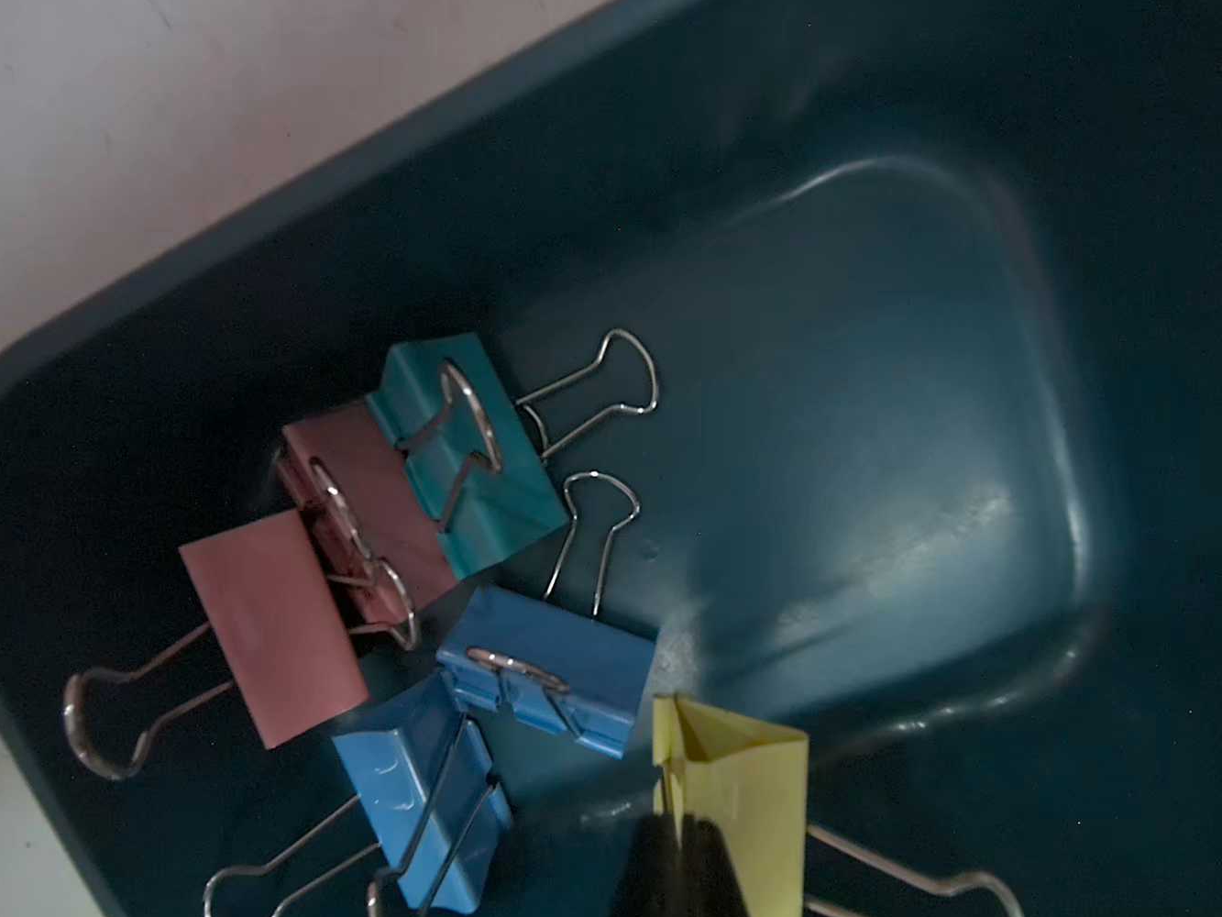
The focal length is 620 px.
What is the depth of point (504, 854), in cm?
17.7
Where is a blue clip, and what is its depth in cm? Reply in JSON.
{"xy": [540, 661], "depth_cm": 15.3}
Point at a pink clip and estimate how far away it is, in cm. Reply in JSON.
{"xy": [338, 469], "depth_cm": 14.7}
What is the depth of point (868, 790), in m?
0.16
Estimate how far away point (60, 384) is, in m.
0.11
